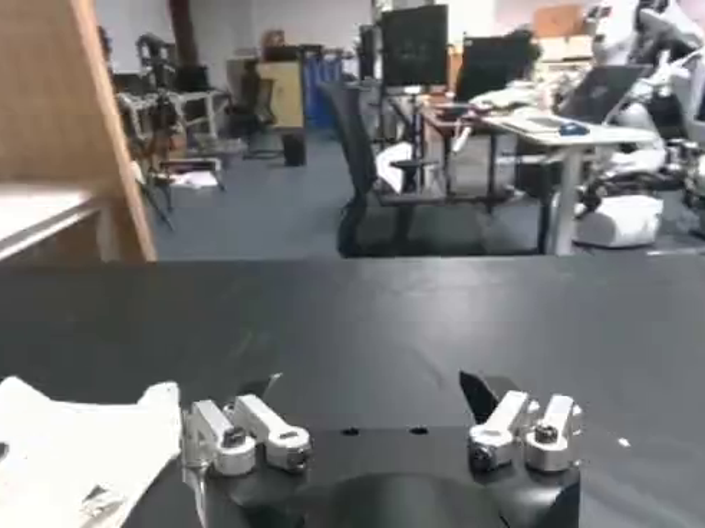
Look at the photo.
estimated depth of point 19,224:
956 millimeters
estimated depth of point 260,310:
534 millimeters
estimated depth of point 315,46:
6543 millimeters
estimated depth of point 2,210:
1055 millimeters
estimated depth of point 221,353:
456 millimeters
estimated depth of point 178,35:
6389 millimeters
